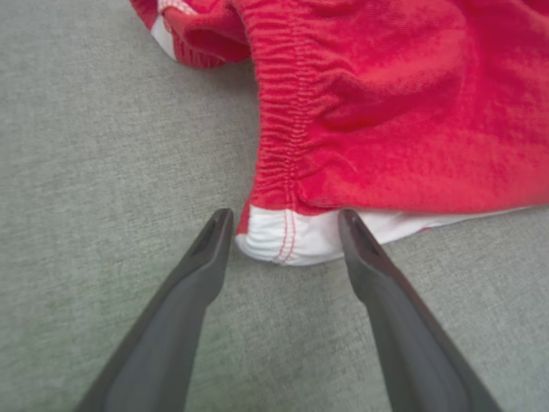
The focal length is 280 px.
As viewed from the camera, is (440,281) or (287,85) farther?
(440,281)

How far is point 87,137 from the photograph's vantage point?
4.70 inches

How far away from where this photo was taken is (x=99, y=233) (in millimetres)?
107

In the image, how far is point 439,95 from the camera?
0.101 metres

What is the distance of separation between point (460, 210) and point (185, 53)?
141mm

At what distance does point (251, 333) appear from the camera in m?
0.103

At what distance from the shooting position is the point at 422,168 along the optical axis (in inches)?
4.22

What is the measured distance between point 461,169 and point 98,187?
5.72 inches

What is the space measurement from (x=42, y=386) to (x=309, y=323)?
90 millimetres

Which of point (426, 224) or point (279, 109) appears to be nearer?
point (279, 109)

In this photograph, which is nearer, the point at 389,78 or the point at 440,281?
the point at 389,78

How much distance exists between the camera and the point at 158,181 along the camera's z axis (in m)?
0.116

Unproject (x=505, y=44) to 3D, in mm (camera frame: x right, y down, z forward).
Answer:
(94, -66, 102)

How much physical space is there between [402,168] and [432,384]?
77 mm

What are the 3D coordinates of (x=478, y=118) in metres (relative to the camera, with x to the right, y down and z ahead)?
(0.085, -0.037, 0.109)

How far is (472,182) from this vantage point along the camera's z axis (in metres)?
0.107

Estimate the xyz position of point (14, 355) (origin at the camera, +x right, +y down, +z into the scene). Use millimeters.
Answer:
(-85, 49, 92)

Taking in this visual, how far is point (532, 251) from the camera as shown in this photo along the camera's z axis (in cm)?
12.8

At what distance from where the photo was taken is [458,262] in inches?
4.75

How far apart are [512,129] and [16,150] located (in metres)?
0.203

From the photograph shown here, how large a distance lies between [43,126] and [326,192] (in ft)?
0.397
